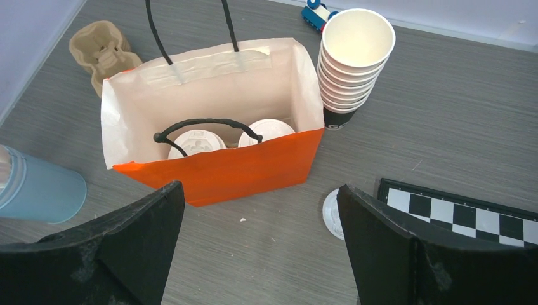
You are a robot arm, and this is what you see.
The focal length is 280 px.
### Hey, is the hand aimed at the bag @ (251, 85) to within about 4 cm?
Nope

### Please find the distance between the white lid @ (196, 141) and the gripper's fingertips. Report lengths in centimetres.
27.6 cm

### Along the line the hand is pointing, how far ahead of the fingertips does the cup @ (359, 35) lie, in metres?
0.268 m

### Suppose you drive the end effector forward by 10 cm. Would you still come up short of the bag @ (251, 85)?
Yep

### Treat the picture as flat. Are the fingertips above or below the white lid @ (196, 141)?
Below

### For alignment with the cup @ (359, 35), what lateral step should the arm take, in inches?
Right: 5.0 in

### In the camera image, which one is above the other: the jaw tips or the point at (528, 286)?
The jaw tips

